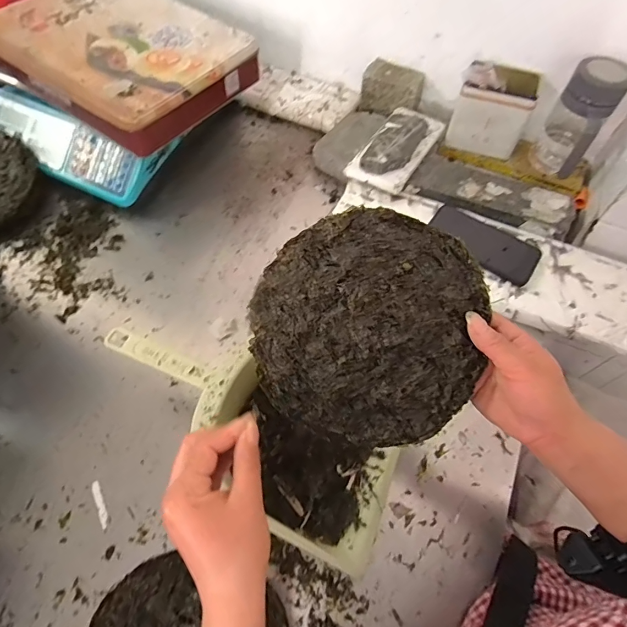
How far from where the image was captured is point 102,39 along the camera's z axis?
0.652 meters

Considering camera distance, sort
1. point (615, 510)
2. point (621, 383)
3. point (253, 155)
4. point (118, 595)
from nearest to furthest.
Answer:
point (615, 510), point (118, 595), point (253, 155), point (621, 383)

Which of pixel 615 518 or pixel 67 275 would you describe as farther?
pixel 67 275

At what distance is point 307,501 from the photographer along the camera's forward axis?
446mm

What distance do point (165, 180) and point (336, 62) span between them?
407 mm

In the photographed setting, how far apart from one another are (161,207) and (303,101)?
14.02 inches

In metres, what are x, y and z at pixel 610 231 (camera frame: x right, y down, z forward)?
(0.455, -0.126, 0.628)

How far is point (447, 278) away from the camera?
1.090 feet

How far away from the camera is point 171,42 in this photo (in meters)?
0.660

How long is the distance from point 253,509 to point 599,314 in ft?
1.809

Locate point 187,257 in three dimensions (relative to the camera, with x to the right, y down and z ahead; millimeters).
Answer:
(-198, -89, 646)

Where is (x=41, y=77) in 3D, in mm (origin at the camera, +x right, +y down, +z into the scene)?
(-402, -349, 607)

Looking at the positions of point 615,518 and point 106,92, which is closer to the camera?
point 615,518

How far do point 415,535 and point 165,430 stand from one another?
316 mm

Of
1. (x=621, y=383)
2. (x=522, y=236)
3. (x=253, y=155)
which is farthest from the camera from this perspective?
(x=621, y=383)

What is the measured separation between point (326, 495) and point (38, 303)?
0.488 m

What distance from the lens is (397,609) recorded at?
0.419 meters

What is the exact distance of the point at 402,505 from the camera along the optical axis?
0.467m

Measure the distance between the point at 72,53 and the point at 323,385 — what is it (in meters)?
0.651

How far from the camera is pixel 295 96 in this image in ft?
2.691

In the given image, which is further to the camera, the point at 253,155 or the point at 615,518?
the point at 253,155

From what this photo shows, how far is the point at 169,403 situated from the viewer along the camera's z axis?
52.3 cm

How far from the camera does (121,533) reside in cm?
44.9
